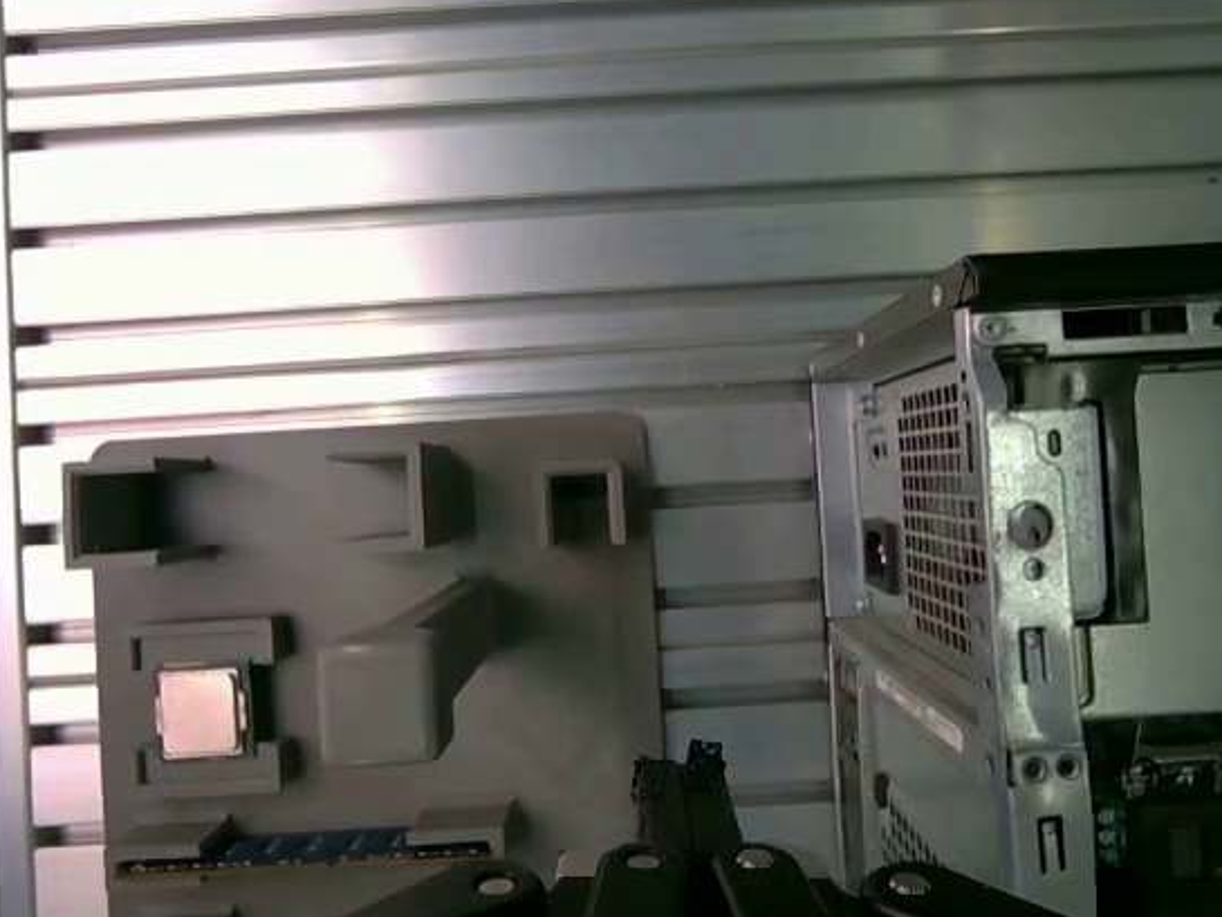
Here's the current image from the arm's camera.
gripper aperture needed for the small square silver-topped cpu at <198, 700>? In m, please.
0.033 m or so.

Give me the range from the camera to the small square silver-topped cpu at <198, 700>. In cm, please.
Somewhere near 33.2 cm.

